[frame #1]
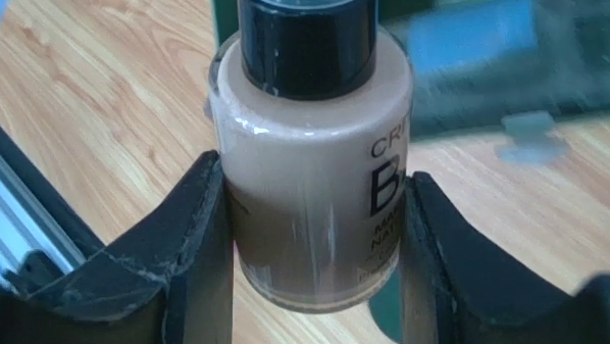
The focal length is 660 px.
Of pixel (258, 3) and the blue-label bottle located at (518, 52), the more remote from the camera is the blue-label bottle located at (518, 52).
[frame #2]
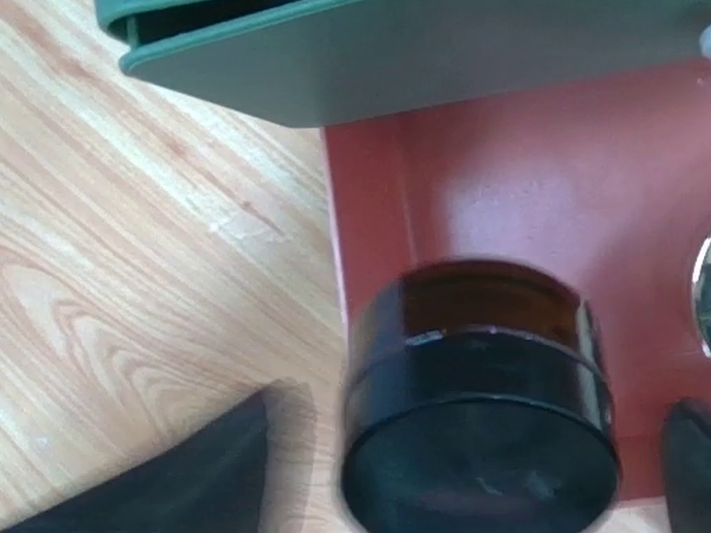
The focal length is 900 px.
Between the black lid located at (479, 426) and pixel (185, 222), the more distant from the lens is pixel (185, 222).
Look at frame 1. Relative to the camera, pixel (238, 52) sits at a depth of 0.114m.
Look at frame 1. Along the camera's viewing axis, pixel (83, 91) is 0.538m out.
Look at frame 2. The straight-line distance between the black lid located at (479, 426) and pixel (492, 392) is 0.005m.
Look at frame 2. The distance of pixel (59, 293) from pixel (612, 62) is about 0.281m.
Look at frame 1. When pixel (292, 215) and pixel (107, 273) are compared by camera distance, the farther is pixel (292, 215).
